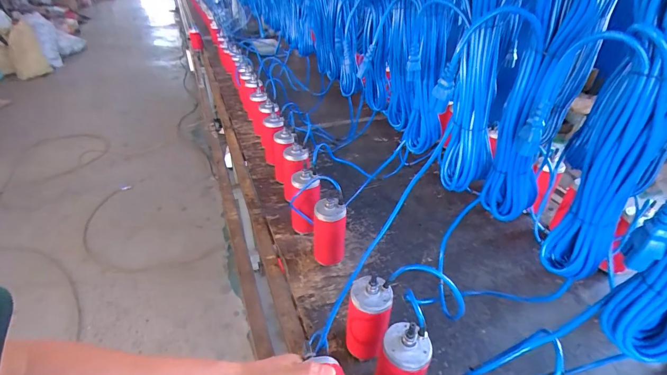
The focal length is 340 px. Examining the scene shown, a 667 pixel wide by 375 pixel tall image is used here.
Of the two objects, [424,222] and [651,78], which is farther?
[424,222]

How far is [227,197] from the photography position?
1.05 metres

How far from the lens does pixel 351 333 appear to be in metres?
0.62

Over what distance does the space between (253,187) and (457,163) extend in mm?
705

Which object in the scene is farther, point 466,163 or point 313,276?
point 313,276

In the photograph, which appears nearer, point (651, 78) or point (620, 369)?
point (651, 78)

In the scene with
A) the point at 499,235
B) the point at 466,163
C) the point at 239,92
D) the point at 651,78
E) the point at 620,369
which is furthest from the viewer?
the point at 239,92

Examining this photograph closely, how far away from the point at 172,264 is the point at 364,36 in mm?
1531

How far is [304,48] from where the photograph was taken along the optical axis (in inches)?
52.43

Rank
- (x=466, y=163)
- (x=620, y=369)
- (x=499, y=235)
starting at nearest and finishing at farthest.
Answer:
(x=466, y=163) < (x=620, y=369) < (x=499, y=235)

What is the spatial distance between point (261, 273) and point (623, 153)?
1609 mm

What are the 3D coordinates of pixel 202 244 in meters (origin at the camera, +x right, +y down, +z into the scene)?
(-0.740, 0.324, 1.913)

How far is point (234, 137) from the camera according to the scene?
4.370ft

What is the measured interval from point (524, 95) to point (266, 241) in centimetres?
71.9

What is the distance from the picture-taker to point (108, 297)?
160.9 centimetres

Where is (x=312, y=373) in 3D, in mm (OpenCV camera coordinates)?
(-27, 233, 423)

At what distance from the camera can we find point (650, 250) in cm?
26.0

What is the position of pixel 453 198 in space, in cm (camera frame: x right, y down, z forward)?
(39.2, 3.5, 110.3)

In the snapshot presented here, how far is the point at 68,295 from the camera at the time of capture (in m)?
1.62

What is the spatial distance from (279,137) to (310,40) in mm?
452

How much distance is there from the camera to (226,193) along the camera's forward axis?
1.05 meters

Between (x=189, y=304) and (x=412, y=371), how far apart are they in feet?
4.67

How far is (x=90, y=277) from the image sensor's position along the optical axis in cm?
162.7
